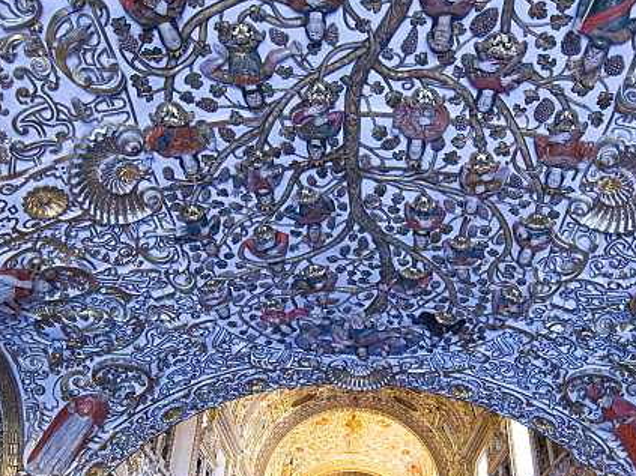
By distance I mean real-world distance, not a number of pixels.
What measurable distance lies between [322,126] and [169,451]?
30.6 feet

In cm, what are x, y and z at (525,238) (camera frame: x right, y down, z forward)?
(187, 2, 574)

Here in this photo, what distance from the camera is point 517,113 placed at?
478 cm

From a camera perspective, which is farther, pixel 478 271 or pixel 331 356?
pixel 331 356

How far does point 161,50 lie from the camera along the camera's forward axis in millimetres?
4527

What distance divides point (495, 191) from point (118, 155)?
2996 mm

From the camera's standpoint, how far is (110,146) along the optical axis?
5.11 metres

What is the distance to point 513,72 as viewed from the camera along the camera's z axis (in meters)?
4.53

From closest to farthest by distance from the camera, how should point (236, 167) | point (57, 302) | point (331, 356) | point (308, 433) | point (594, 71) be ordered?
1. point (594, 71)
2. point (236, 167)
3. point (57, 302)
4. point (331, 356)
5. point (308, 433)

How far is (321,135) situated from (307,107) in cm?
30

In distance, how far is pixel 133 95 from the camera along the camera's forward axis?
479 cm

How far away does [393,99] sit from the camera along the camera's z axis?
4.86 meters

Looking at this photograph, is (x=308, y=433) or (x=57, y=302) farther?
(x=308, y=433)

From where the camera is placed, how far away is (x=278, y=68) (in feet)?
15.3

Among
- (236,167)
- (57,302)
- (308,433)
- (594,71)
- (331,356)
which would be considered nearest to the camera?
(594,71)

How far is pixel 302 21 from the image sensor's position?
4.39 m

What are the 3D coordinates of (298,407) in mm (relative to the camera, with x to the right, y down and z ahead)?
(-543, 5163, 19122)

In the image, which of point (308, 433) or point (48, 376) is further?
point (308, 433)

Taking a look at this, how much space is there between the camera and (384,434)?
21624 millimetres

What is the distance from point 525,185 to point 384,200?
3.92 ft

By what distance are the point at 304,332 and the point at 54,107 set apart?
373 cm

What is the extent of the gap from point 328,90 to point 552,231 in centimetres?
234

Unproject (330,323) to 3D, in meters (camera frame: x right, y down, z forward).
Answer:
(0.16, 1.00, 7.30)
